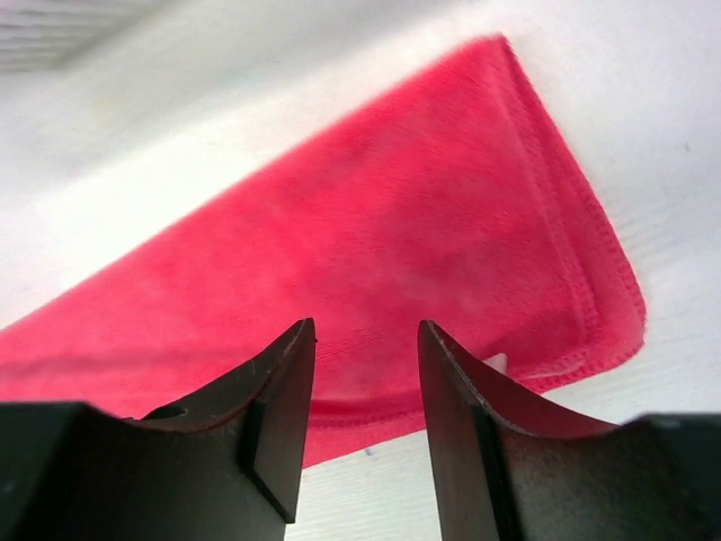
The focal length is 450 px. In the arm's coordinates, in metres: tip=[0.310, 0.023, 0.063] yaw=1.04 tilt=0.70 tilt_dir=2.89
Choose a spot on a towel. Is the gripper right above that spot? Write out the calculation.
Towel: at (444, 205)
Where the gripper would land: (394, 291)
Offset right in the picture ≈ 0.021 m
Offset up in the picture ≈ 0.039 m
Picture right, in the arm's axes = (cos(yaw), sin(yaw)) = (cos(1.04), sin(1.04)) = (0.506, 0.862)
Picture up, in the arm's axes = (-sin(yaw), cos(yaw)) = (-0.862, 0.506)
Move = offset right * picture right + offset up * picture up = 0.021 * (0.506, 0.862) + 0.039 * (-0.862, 0.506) = (-0.023, 0.038) m
Target = tip + move = (0.310, 0.023) + (-0.023, 0.038) = (0.287, 0.061) m
Length of the move = sqrt((-0.023)^2 + 0.038^2) = 0.044 m
Lined up (within 0.02 m)? 0.044 >= 0.02, so no
